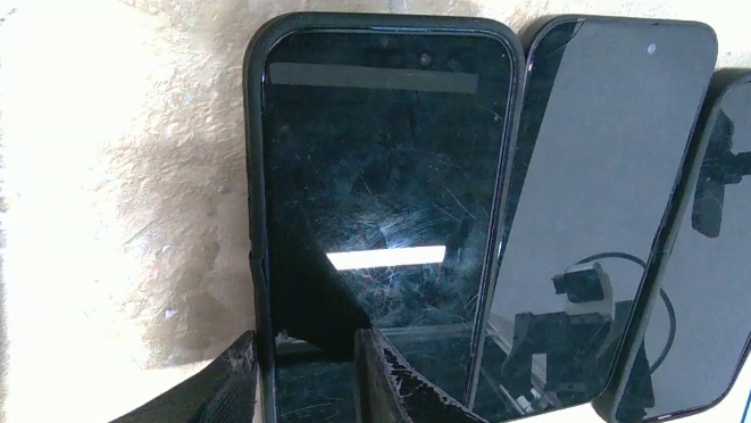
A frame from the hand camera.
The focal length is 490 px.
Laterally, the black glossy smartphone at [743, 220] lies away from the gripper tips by 16 cm to the right.
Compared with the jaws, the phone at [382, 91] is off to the right.
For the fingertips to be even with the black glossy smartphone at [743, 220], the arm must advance 5 cm.
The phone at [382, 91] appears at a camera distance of 12 cm.
